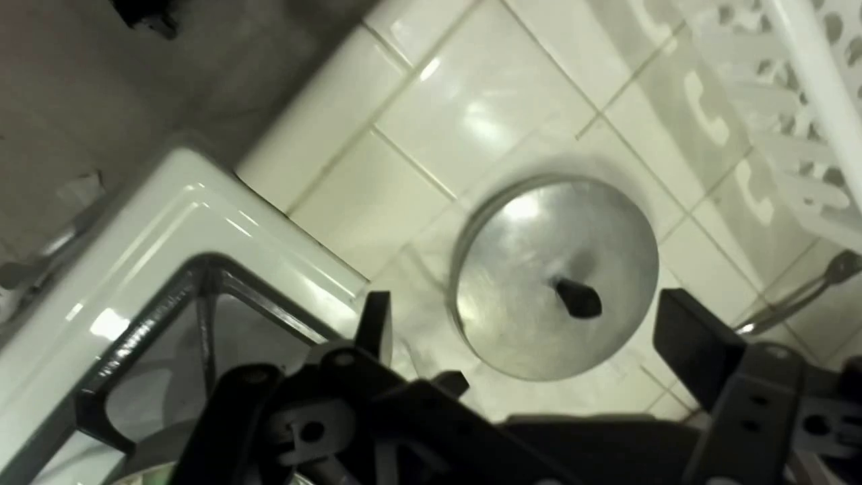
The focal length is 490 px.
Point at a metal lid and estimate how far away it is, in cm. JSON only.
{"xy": [545, 229], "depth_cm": 33.5}
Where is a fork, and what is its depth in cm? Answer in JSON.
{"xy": [784, 310], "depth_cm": 42.0}
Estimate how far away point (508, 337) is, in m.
0.349
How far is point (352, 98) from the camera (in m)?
0.308
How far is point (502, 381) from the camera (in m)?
0.386
